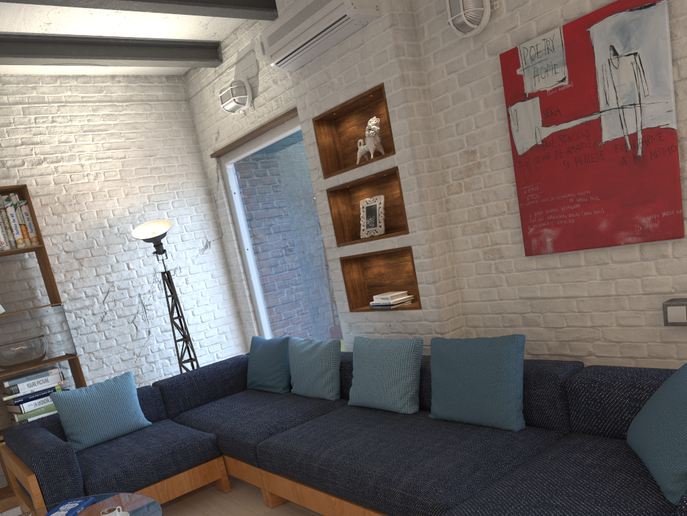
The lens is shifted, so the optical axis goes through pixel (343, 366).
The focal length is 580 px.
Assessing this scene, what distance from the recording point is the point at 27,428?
11.7 ft

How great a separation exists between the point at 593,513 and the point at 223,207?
437 cm

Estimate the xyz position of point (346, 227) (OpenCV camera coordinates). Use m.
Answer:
(0.02, -0.93, 3.89)

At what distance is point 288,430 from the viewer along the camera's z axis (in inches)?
128

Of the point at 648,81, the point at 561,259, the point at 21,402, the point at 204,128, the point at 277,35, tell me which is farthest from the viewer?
the point at 204,128

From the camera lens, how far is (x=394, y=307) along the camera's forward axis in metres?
3.58

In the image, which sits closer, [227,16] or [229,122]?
[227,16]

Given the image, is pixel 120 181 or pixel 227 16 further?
pixel 120 181

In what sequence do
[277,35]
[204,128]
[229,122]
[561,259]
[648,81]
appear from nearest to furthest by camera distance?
[648,81] → [561,259] → [277,35] → [229,122] → [204,128]

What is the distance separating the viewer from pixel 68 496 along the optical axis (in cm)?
306

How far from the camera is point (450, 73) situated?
302 centimetres

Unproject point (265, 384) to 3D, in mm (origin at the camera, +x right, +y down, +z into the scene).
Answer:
(-563, 126, 4215)

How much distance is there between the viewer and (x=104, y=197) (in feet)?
15.8

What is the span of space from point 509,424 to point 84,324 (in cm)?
365

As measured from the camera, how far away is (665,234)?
2.40 metres

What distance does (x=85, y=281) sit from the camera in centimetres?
476

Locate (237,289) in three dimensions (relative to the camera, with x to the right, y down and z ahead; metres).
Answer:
(-1.00, -0.73, 5.50)

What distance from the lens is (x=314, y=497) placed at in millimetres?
2863

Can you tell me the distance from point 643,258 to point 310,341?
2.07 meters

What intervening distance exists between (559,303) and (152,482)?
7.93 feet

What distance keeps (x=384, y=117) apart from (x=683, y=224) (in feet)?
5.95

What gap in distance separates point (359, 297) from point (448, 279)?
804 millimetres

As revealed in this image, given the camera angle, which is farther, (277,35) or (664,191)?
(277,35)
